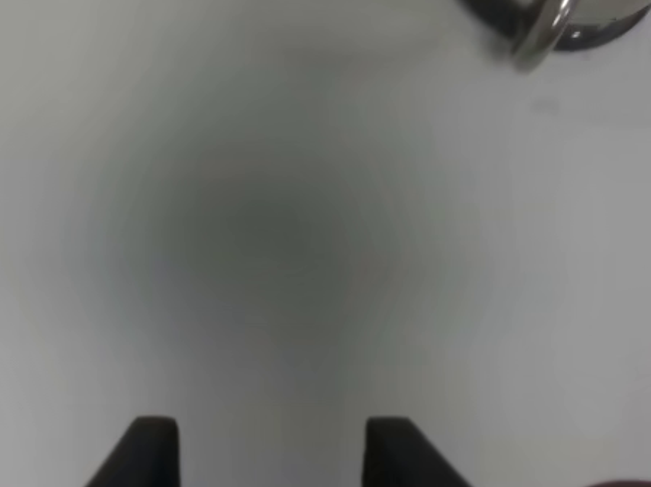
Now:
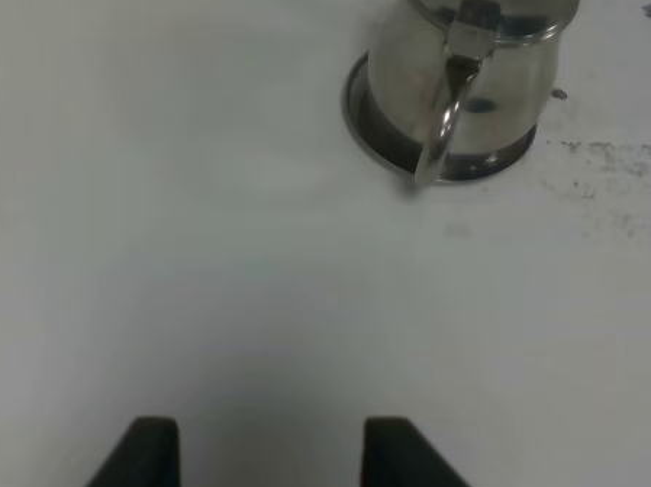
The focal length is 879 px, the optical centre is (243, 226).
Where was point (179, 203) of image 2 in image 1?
[243, 51]
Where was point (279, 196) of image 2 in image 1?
[354, 50]
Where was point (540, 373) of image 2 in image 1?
[603, 276]
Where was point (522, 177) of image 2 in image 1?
[631, 46]
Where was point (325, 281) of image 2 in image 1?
[393, 157]
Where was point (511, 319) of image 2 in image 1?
[584, 215]
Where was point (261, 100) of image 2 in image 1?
out of view
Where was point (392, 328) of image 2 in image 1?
[457, 215]
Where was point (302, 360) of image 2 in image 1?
[358, 242]
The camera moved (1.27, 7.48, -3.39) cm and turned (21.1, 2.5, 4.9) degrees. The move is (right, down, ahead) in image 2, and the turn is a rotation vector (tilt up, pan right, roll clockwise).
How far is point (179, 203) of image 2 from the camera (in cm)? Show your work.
Same point in image 1: (243, 51)
Lens distortion: small
With the camera's turn undone = (243, 51) rotated by (-21.1, -2.5, -4.9) degrees = (203, 380)
Shift in y = 380 - 203 = 177 px
Pixels from centre = 380 - 226 = 154 px
Depth = (focal length * move down - pixels from centre * move ahead) / shift = (879 * 7.48 - 154 * (-3.39)) / 177 = (6574.92 - (-522.06)) / 177 = 7096.98 / 177 = 40.1 cm
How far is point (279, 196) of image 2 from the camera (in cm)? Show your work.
Same point in image 1: (354, 50)
Lens distortion: small
With the camera's turn undone = (354, 50) rotated by (-21.1, -2.5, -4.9) degrees = (313, 370)
Shift in y = 370 - 196 = 174 px
Pixels from centre = 370 - 226 = 144 px
Depth = (focal length * move down - pixels from centre * move ahead) / shift = (879 * 7.48 - 144 * (-3.39)) / 174 = (6574.92 - (-488.16)) / 174 = 7063.08 / 174 = 40.6 cm
